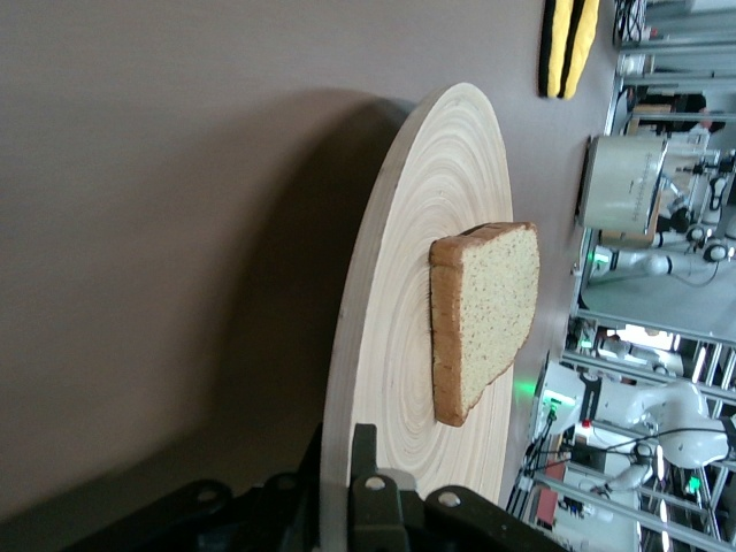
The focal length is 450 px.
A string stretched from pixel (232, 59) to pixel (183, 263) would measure 0.06 metres.
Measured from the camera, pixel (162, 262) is 0.12 metres away.
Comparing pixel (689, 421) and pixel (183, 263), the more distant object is pixel (689, 421).
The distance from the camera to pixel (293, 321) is 0.18 metres.
